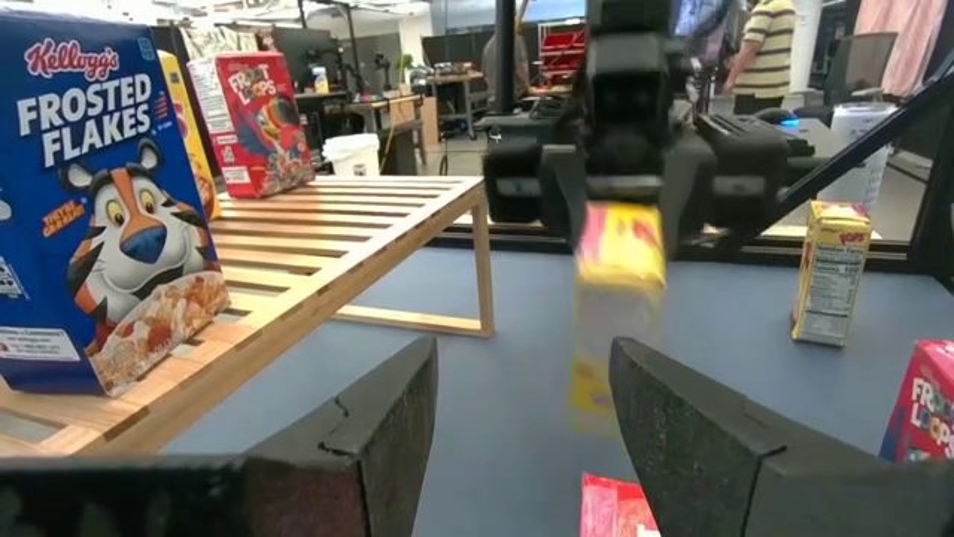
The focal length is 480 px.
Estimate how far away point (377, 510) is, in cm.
6.5
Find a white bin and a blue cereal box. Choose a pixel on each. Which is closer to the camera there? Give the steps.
White bin: at (349, 149), depth: about 386.7 cm
Blue cereal box: at (114, 291), depth: about 16.5 cm
Depths: 16.5 < 386.7
Answer: blue cereal box
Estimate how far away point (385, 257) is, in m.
0.301
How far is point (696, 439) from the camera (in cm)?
7.0
